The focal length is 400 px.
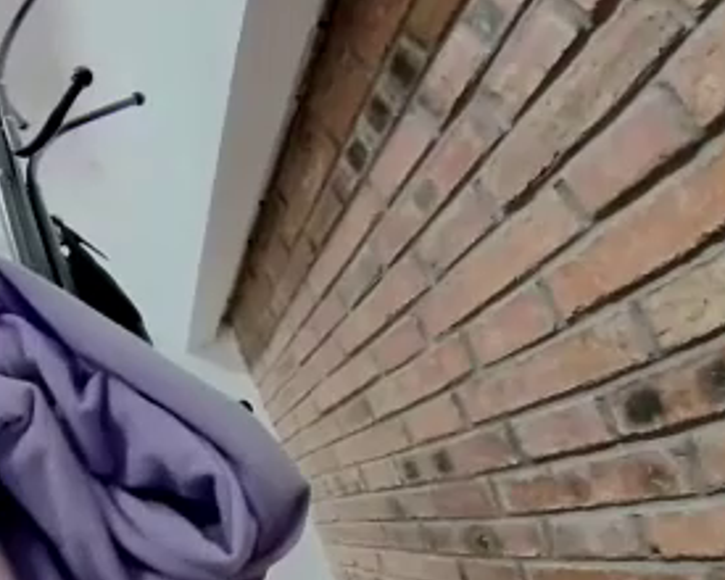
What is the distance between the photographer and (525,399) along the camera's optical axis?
0.444 m

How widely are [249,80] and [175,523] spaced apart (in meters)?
0.532

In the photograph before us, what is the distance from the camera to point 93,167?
141.2 cm

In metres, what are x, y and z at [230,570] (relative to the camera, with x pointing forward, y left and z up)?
(0.107, 0.038, -0.093)

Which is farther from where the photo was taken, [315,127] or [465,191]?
[315,127]

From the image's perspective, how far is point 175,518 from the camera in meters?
0.112

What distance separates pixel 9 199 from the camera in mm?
292

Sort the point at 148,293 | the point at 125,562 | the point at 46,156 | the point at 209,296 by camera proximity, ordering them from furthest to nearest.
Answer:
the point at 46,156 > the point at 148,293 > the point at 209,296 > the point at 125,562

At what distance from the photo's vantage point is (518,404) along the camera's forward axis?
1.490 feet

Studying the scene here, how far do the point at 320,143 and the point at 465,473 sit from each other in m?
0.505

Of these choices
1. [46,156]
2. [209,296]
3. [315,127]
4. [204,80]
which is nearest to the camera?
[204,80]

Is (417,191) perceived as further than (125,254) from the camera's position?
No

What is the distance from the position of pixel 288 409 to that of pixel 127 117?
829 millimetres

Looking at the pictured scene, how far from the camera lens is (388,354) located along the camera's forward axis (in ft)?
2.021

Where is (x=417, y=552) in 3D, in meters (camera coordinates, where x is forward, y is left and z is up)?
(0.617, -0.126, -0.428)

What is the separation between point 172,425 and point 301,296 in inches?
26.09

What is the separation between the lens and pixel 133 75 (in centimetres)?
74.9

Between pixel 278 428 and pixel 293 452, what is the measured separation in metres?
0.089

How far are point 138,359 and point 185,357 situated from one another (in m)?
1.032

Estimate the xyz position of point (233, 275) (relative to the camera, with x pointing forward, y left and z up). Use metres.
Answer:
(0.888, 0.280, 0.041)

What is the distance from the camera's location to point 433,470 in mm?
571

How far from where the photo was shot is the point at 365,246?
24.21 inches

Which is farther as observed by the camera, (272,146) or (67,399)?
(272,146)
